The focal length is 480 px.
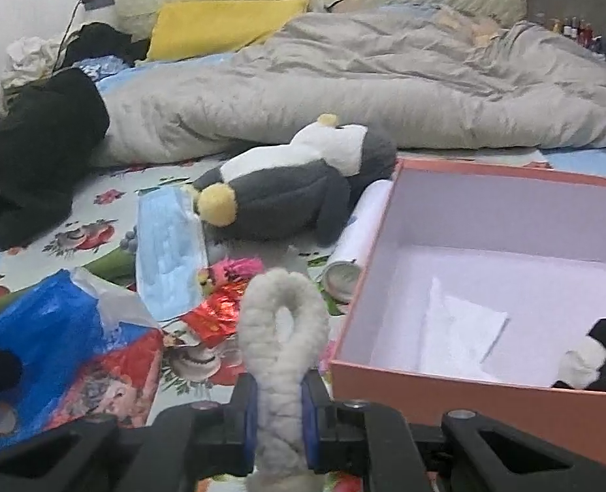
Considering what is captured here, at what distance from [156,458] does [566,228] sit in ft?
1.986

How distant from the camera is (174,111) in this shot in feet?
2.963

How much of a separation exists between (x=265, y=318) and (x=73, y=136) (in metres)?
0.811

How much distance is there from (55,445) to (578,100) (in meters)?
1.054

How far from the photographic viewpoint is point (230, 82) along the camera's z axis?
1.062m

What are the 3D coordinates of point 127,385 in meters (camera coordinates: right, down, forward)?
(-0.094, 0.075, 0.241)

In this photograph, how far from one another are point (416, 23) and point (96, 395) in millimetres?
1279

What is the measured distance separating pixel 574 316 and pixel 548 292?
4.8 centimetres

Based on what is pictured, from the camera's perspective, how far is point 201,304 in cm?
54.8

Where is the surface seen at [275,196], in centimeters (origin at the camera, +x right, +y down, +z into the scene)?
(-3.3, -6.0, 58.2)

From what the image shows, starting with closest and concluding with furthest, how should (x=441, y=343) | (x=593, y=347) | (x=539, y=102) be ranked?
(x=593, y=347), (x=441, y=343), (x=539, y=102)

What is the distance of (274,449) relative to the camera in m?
0.118

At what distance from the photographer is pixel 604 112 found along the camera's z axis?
83.1 cm

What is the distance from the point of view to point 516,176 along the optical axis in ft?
1.788

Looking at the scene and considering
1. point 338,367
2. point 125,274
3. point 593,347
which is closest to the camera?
point 338,367

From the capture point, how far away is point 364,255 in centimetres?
53.4

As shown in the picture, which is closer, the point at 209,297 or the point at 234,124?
the point at 209,297

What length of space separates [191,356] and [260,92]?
0.599m

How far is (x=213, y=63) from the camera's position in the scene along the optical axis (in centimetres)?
164.3

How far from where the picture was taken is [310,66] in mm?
1135

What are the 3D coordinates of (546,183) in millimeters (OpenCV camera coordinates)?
(297, -79, 535)

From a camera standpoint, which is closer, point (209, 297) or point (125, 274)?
point (209, 297)

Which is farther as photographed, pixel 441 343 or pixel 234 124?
pixel 234 124
